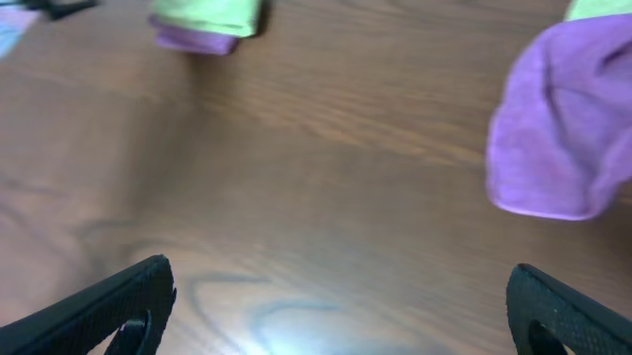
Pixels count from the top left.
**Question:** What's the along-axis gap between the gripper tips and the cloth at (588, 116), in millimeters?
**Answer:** 273

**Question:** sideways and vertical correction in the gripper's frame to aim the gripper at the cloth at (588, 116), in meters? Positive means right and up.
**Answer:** [0.259, -0.034]

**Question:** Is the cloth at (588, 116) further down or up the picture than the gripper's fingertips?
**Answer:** up

